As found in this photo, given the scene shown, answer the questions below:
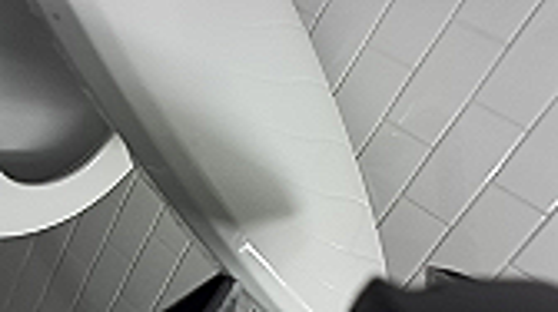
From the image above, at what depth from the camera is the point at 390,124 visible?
0.433 meters

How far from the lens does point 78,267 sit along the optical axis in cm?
62.5

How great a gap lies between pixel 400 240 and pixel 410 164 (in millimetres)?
114

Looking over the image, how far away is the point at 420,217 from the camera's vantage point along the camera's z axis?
1.407 feet

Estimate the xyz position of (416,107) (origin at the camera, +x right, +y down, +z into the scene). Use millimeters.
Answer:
(200, -79, 419)

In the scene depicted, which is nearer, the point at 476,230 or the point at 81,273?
the point at 476,230

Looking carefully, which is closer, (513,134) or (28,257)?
(513,134)

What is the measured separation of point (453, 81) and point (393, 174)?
5.83 inches

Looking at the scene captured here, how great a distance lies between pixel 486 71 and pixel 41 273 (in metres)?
0.917

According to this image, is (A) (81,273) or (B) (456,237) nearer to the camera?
(B) (456,237)

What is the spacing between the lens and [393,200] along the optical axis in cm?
43.9

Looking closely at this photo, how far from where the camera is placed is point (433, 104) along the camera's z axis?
0.412m

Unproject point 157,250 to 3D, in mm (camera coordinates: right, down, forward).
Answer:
(-219, 162, 557)

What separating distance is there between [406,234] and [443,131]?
6.13 inches

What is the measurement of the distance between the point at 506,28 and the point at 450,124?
13.4cm

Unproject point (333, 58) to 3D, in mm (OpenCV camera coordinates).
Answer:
(89, -160, 449)

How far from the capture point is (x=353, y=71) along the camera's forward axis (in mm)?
440

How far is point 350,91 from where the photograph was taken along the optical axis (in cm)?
44.6

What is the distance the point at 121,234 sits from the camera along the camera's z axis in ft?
1.902

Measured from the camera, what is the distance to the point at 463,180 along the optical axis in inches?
16.10

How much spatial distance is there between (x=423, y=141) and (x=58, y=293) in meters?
0.791
